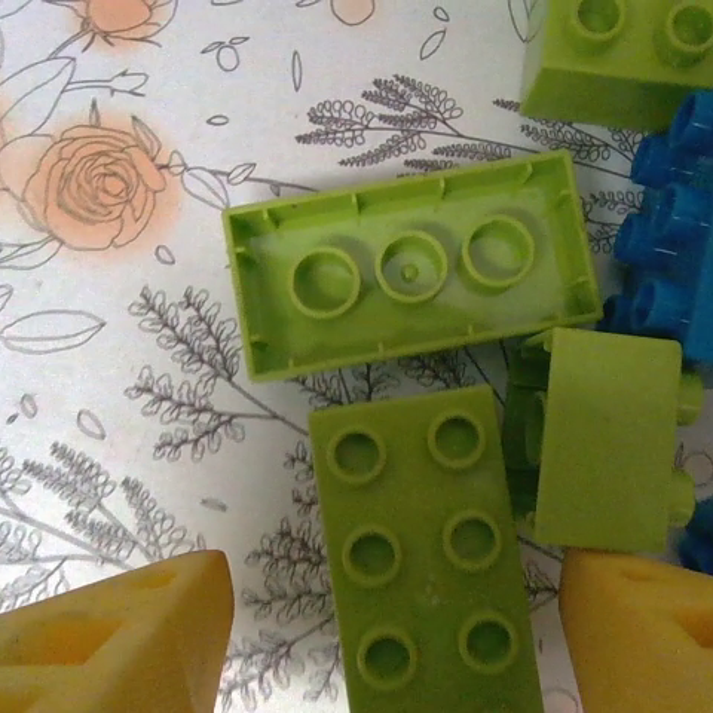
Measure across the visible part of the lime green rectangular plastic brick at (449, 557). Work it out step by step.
Real size ≈ 3.0 cm
Edges: (332, 575), (517, 548)
Size in the image = √((517 − 332)² + (575 − 548)²) = 187 px
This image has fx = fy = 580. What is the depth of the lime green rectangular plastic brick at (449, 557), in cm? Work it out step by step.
Depth = focal length × real size / size in the image = 580 × 3.0 / 187 = 9.3 cm
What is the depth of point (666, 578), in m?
0.08
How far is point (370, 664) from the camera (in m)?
0.09
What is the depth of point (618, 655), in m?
0.07
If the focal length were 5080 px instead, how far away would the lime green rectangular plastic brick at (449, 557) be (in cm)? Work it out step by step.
Depth = focal length × real size / size in the image = 5080 × 3.0 / 187 = 81.5 cm
